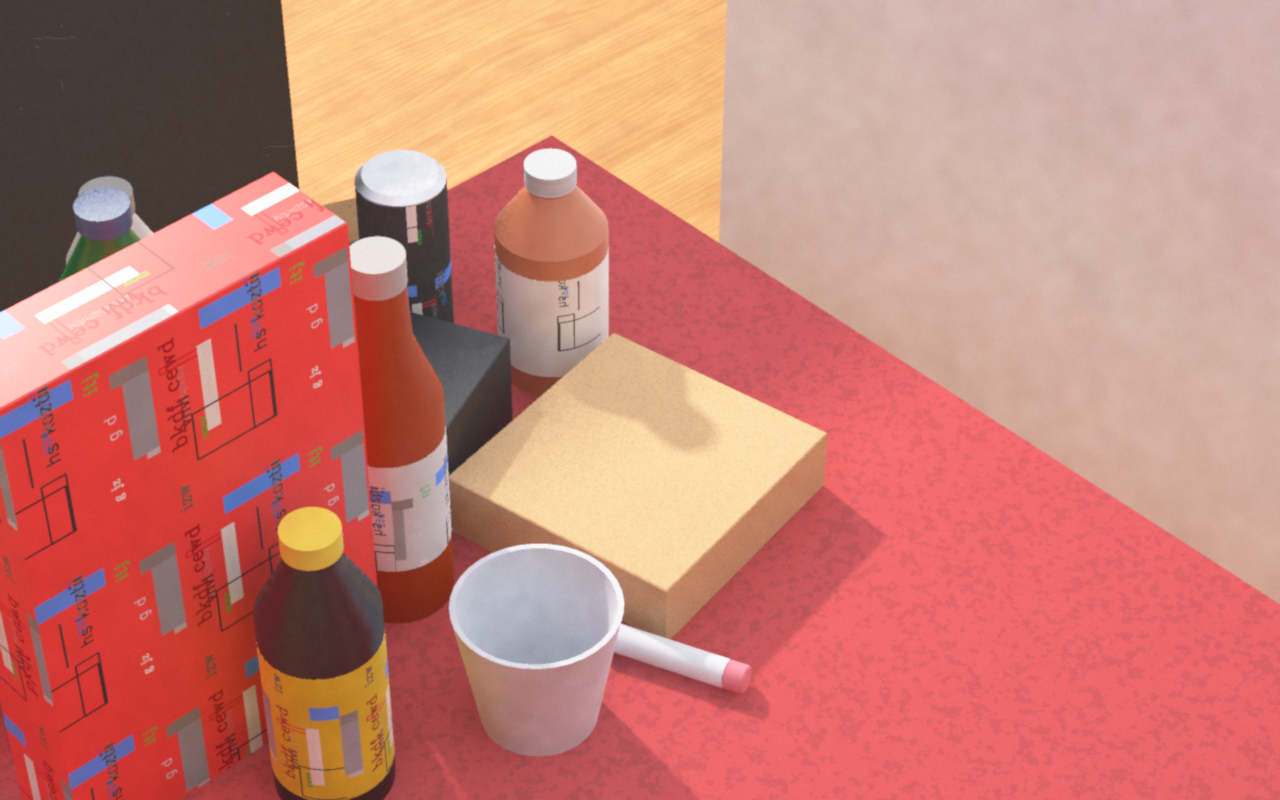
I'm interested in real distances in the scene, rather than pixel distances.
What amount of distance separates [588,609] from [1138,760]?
296mm

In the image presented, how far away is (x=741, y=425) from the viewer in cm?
151.7

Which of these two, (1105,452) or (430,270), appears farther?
(1105,452)

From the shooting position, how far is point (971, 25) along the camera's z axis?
5.595 feet

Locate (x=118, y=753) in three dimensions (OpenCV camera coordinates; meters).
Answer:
(-0.255, 0.173, 1.304)

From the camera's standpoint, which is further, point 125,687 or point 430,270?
point 430,270

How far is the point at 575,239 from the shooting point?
153.2 centimetres

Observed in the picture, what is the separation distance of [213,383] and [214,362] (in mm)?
12

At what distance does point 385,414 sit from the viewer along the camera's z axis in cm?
135.9

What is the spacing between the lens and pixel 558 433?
151.0 centimetres

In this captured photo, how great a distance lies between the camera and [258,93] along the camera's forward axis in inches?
80.50

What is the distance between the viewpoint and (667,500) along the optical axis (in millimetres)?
1469

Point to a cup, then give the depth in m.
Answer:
(537,627), 1.411 m

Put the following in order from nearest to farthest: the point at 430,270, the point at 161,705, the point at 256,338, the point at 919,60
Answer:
the point at 256,338
the point at 161,705
the point at 430,270
the point at 919,60

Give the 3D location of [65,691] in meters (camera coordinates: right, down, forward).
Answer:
(-0.270, 0.137, 1.253)

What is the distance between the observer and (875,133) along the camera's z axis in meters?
1.826

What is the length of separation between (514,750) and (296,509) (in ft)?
0.591

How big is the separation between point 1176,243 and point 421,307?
471 mm
